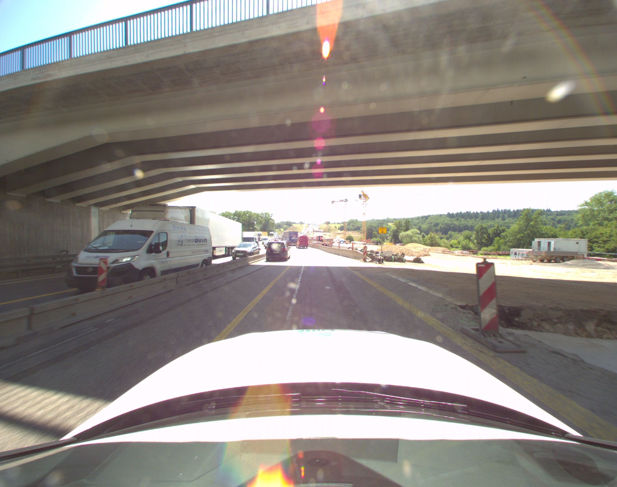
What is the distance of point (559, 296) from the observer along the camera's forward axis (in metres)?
7.06

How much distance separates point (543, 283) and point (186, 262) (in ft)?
51.2

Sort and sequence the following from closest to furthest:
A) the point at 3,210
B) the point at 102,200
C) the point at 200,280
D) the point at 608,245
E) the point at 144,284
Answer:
the point at 144,284 < the point at 200,280 < the point at 3,210 < the point at 102,200 < the point at 608,245

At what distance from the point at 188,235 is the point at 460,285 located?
11.1 meters

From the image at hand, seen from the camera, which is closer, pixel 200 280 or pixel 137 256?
pixel 137 256

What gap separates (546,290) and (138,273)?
45.1 ft

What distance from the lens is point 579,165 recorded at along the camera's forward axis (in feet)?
38.9

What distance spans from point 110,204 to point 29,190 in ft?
19.2

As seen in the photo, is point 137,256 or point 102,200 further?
point 102,200

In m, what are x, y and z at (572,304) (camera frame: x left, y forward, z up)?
(-6.69, 5.95, -1.58)

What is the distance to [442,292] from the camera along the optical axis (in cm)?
690

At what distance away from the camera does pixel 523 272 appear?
15.1m

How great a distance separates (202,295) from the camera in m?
6.80

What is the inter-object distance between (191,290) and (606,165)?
65.2ft

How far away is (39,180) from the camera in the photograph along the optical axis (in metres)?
13.4

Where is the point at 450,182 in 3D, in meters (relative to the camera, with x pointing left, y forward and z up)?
(-8.94, 15.01, 3.80)

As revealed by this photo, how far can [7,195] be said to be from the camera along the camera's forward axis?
43.6 ft

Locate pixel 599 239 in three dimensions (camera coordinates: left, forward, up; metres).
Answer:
(-89.88, 72.24, 0.78)

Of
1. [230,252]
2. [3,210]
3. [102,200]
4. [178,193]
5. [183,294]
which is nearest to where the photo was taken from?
[183,294]

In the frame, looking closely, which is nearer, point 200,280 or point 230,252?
point 200,280

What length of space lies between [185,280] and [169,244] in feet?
5.54

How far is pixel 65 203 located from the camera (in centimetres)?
1645

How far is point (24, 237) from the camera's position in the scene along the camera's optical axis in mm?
14151
